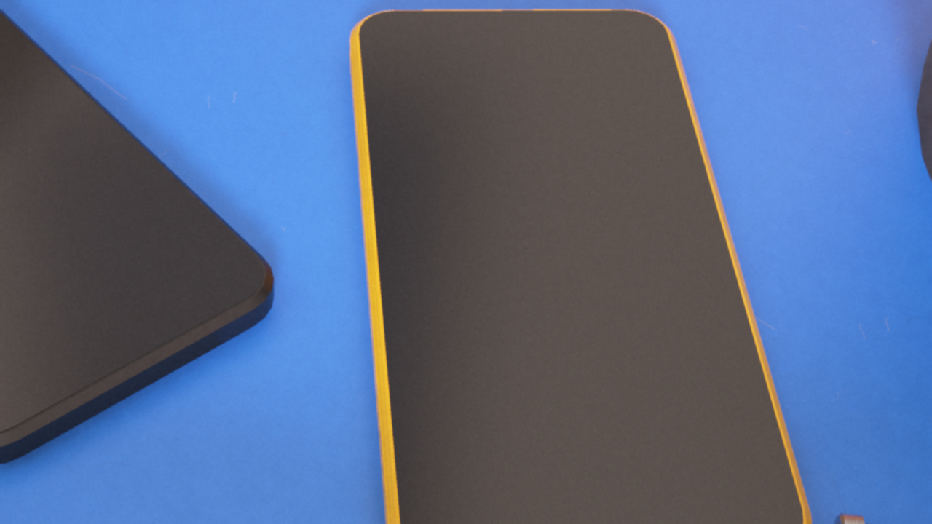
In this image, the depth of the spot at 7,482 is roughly 31 centimeters.
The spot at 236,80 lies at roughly 40 centimeters from the camera.
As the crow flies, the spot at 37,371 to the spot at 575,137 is 13 centimeters.
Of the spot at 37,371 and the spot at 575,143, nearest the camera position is the spot at 37,371.
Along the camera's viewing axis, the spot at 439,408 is 32 centimeters out.
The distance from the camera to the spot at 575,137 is 38 centimeters.
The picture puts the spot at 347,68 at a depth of 40 centimeters.
